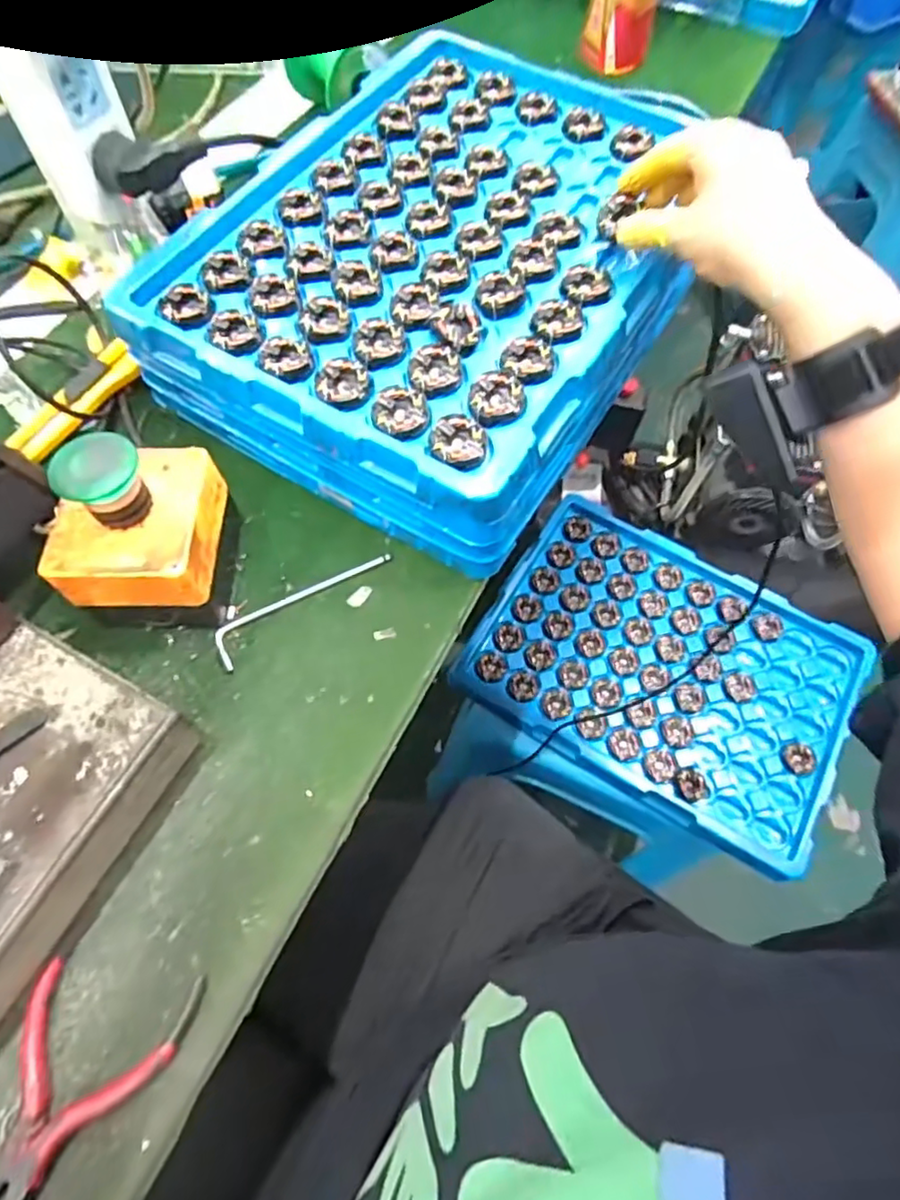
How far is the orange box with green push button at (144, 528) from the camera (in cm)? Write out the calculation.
Edges: (124, 436), (124, 623)
Physical span ≈ 9.9 cm
Apparent span = 623 − 436 = 187 px
Focal length ≈ 620 px
Distance = focal length × physical span ÷ apparent span = 620 × 9.9 ÷ 187 = 32.8 cm
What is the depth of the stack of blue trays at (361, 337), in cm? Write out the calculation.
Edges: (566, 72), (292, 482)
Physical span ≈ 34.7 cm
Apparent span = √((566 − 292)² + (482 − 72)²) = 493 px
Distance = focal length × physical span ÷ apparent span = 620 × 34.7 ÷ 493 = 43.6 cm
